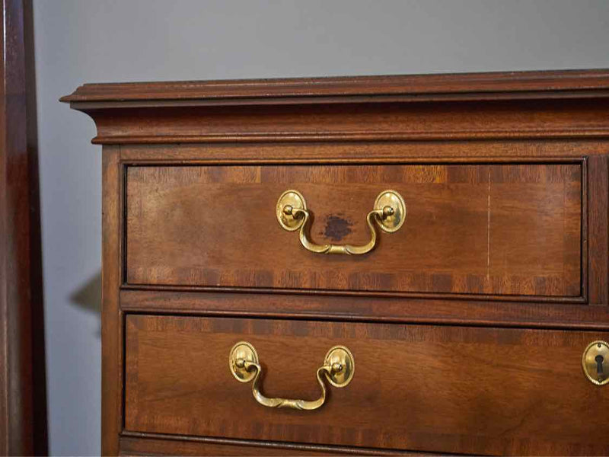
The brass backplate rosette at (396, 208) has a depth from the camera of 96.0 cm.
By my estimate, the drawer surround frame at (379, 293) is 96.4 cm from the camera.
Relative to the camera, pixel (496, 160) sits at a depth of 94.2 cm.
Pixel (355, 359) lies at roughly 96.8 cm from the camera.
The distance between the lens and pixel (167, 115) is 98.7 cm.
